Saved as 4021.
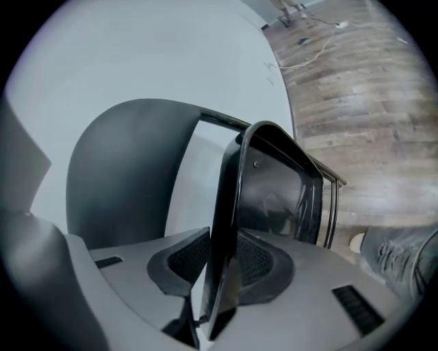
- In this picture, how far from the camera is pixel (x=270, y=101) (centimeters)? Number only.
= 46.0
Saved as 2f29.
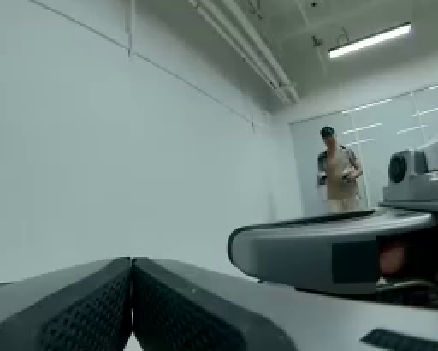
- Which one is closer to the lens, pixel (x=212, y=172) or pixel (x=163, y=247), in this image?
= pixel (x=163, y=247)
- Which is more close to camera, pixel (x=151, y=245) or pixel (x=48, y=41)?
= pixel (x=48, y=41)
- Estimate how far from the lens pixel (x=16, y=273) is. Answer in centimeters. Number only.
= 75.4
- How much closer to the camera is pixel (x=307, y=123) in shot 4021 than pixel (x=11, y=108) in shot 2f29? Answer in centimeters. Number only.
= 20.8
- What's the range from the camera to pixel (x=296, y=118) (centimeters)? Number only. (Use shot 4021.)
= 61.4
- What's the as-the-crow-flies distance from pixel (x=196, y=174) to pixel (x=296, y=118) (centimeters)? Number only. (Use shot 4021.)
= 85.5
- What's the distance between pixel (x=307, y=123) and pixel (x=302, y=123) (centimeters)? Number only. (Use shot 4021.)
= 4.1
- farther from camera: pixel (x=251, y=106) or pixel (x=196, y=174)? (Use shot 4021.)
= pixel (x=251, y=106)
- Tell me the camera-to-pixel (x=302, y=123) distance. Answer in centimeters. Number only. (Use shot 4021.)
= 58.5
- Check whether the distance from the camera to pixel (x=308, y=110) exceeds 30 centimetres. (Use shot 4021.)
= yes
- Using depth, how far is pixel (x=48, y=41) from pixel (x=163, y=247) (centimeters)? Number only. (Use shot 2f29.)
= 132.6
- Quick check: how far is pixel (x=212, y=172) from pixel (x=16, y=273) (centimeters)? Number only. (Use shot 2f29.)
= 169.0
